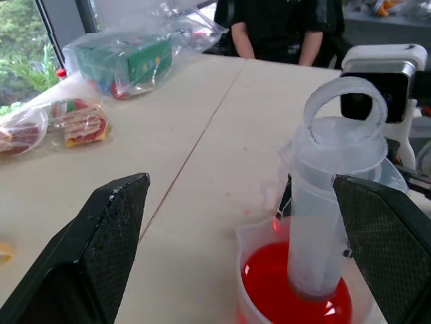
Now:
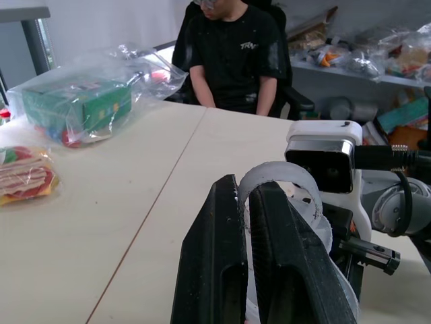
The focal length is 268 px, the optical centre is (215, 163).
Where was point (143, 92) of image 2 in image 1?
[183, 45]
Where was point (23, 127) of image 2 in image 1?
[78, 82]
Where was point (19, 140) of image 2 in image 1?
[76, 93]
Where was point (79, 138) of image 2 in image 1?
[126, 90]
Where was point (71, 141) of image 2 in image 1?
[119, 93]
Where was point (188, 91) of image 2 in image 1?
[228, 45]
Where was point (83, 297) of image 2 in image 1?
hidden
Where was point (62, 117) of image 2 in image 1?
[111, 70]
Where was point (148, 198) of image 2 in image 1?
[189, 144]
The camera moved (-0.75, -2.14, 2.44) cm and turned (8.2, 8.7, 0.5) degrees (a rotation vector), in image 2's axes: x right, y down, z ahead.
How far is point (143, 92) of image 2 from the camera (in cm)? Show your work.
In image 1: (183, 45)
Lens distortion: small
Corrected for the turn = (183, 45) rotated by (-8.2, -8.7, -0.5) degrees = (142, 86)
Parallax in y = 86 - 92 = -6 px, too small to triangulate
Depth by eye: about 63.2 cm
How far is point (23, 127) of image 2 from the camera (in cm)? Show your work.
In image 1: (78, 82)
Lens distortion: small
Corrected for the turn = (78, 82) rotated by (-8.2, -8.7, -0.5) degrees = (27, 118)
Parallax in y = 118 - 127 = -9 px, too small to triangulate
Depth by eye: about 49.3 cm
